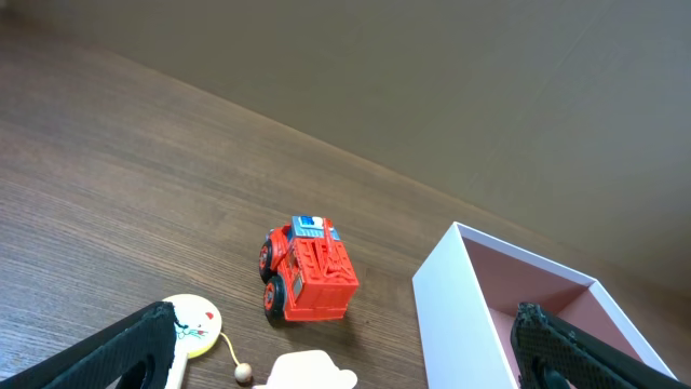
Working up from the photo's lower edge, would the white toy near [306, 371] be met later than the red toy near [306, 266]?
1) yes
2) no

2)

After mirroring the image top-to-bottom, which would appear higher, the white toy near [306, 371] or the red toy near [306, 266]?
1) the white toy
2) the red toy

1)

